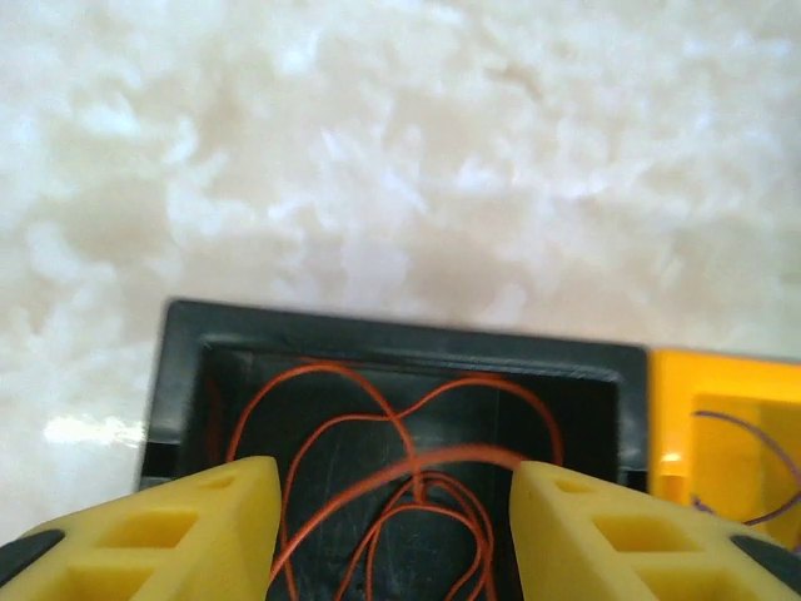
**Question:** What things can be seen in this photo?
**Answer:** Two bins, cords, gripper fingers, a marbled surface

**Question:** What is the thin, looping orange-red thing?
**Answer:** It is a cord or wire.

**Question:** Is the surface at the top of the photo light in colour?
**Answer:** Yes, it is light

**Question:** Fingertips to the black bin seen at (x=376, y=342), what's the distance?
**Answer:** Looks like 3.4 centimeters.

